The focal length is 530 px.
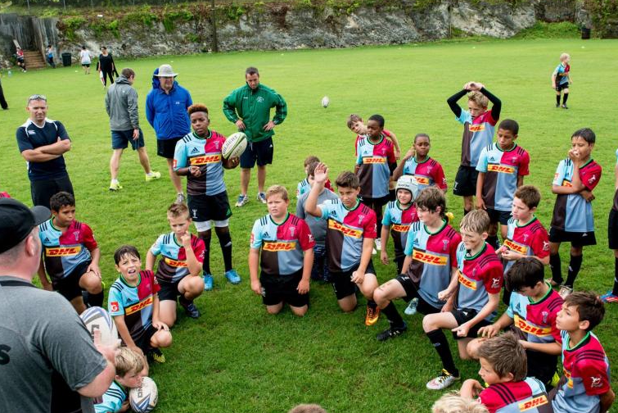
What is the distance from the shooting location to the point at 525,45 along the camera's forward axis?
37297 millimetres

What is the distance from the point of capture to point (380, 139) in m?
8.08

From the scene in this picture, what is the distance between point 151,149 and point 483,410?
1261 cm

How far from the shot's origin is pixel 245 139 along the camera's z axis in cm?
832

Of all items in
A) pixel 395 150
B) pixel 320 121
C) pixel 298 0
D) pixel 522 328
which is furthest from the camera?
pixel 298 0

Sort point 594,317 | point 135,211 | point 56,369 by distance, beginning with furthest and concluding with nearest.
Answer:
point 135,211 → point 594,317 → point 56,369

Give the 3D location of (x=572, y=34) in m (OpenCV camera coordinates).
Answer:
(20.56, -13.44, 41.86)

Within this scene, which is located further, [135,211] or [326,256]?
[135,211]

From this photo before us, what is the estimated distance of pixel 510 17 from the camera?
1688 inches

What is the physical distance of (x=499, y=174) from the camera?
7463 mm

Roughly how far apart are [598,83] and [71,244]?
69.5 feet

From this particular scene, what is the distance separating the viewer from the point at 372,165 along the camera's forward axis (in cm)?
807

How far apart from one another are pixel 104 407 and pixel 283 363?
1.76m

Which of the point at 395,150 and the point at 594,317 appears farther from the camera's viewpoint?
the point at 395,150

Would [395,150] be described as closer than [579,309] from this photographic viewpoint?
No

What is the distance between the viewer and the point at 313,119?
16781 mm

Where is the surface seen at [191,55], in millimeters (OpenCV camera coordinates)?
(-9021, -11544, 40501)

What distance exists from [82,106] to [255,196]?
44.4 feet

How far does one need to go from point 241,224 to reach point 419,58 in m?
26.2

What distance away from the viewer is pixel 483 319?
208 inches

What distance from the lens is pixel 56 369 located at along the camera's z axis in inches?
98.5

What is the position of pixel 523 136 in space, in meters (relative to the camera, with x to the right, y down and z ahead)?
(5.55, -1.81, 13.82)

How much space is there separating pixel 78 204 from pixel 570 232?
8.45 metres
